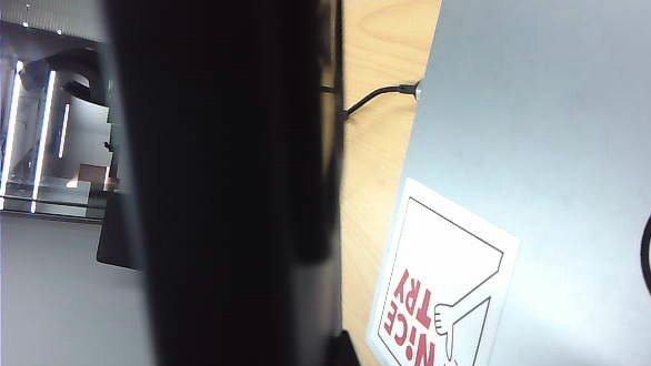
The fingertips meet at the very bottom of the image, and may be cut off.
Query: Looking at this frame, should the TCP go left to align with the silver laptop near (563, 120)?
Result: no
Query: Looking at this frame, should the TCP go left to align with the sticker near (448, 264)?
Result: no
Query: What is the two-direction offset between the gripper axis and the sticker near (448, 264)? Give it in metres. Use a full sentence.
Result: In the gripper's frame, pointing the fingers straight at the sticker near (448, 264) calls for a shift of 0.044 metres to the right and 0.071 metres down.
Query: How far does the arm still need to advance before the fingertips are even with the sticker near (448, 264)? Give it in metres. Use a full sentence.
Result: Measured along the approach axis, the fingertips are short of the sticker near (448, 264) by 0.100 metres.
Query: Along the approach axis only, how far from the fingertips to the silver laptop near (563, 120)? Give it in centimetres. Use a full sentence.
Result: The fingertips would come level with the silver laptop near (563, 120) after a forward move of 9.0 centimetres.
